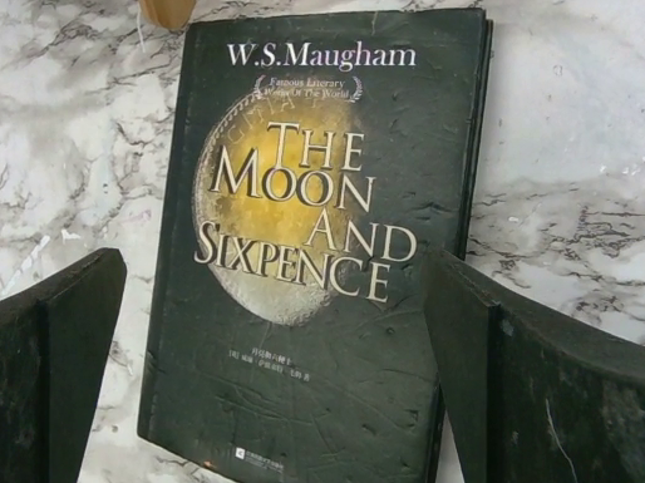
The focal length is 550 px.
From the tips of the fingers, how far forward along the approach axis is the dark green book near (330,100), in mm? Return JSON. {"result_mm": 101}
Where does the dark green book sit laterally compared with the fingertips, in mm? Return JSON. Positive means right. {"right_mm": 25}
